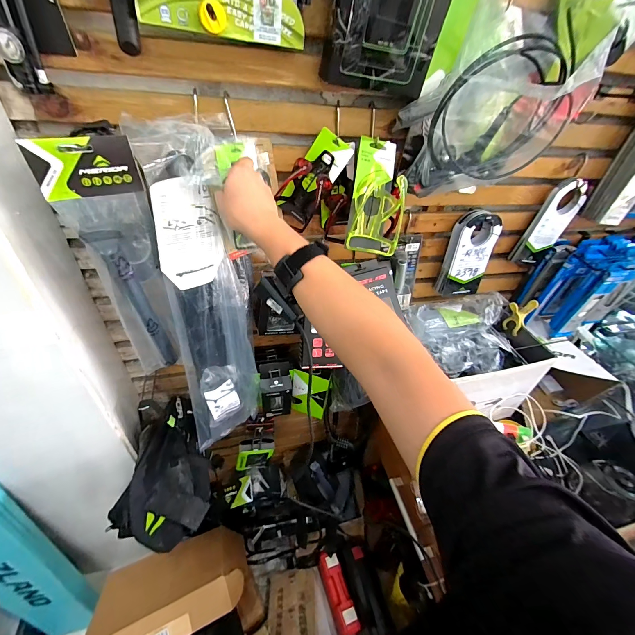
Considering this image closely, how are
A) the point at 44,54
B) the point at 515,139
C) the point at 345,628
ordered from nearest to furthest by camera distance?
the point at 44,54 → the point at 515,139 → the point at 345,628

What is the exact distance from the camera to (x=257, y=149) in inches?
20.06

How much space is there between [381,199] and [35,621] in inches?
62.54

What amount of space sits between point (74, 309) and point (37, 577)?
2.926ft

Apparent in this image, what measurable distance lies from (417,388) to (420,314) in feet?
1.748

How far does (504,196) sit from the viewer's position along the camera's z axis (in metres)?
0.707

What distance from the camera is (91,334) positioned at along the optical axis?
0.608 meters

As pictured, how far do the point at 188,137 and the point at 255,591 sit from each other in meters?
1.339

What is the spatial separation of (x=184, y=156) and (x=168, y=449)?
656 millimetres

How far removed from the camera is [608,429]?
811 millimetres

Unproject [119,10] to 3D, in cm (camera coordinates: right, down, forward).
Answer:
(-23.9, -37.1, 37.0)

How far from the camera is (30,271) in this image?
44.0 cm

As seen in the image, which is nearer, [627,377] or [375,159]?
[375,159]

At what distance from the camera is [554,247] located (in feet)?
2.667

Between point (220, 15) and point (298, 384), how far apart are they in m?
0.711

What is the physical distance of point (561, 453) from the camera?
0.799 m

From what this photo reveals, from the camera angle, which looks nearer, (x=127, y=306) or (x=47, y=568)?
(x=127, y=306)

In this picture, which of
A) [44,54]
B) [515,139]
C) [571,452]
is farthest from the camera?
[571,452]

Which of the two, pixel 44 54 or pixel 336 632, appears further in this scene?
pixel 336 632

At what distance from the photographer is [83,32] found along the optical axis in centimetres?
39.7

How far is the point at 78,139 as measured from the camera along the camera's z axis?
37.3 centimetres

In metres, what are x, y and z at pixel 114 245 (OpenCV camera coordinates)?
(-0.298, -0.106, 0.448)

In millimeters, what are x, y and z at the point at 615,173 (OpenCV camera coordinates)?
(673, -325, 692)
